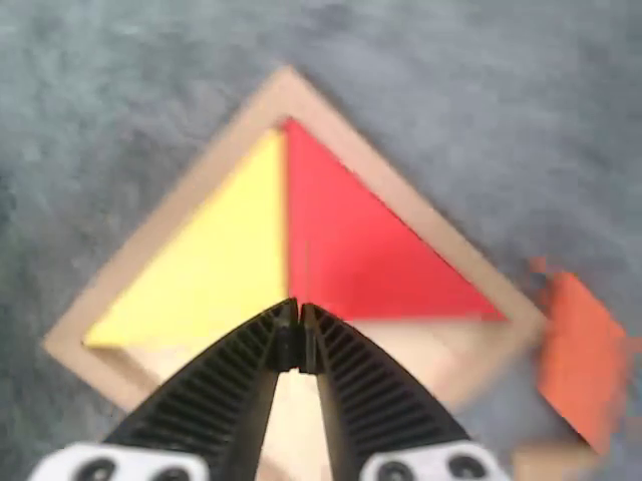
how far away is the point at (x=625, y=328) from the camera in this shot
approximately 16.6cm
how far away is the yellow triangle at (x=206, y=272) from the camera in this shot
approximately 15.4cm
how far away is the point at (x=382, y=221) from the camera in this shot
approximately 14.9cm
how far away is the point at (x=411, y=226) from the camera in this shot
approximately 15.0cm
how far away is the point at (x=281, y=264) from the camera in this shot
approximately 15.3cm
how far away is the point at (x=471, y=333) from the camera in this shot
approximately 16.3cm
